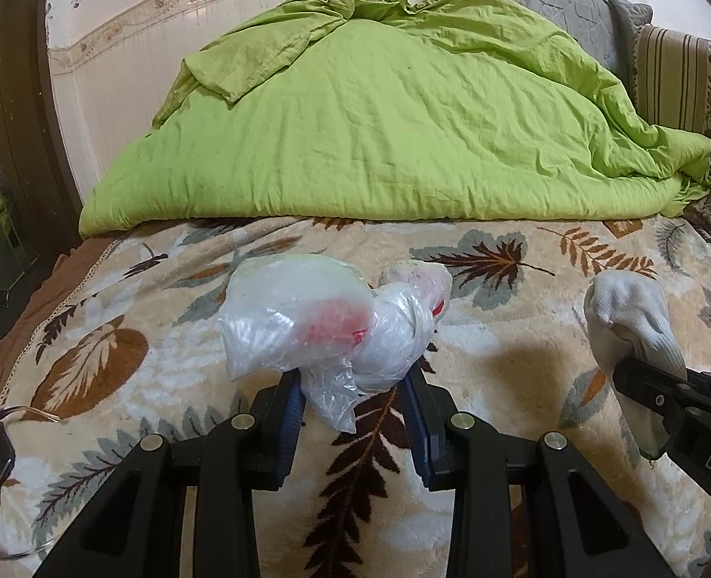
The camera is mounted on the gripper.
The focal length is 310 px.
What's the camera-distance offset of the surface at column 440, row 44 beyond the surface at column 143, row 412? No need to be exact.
It's 31 centimetres farther away.
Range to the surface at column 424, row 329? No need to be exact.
It's 11 centimetres away.
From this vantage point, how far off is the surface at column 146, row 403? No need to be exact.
Looks like 19 centimetres.
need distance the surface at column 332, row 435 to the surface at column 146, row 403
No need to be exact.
About 14 centimetres.
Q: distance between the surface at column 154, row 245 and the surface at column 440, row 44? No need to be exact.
Estimated: 65 centimetres.
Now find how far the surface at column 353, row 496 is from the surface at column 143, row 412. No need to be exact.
Around 16 centimetres, point to point.
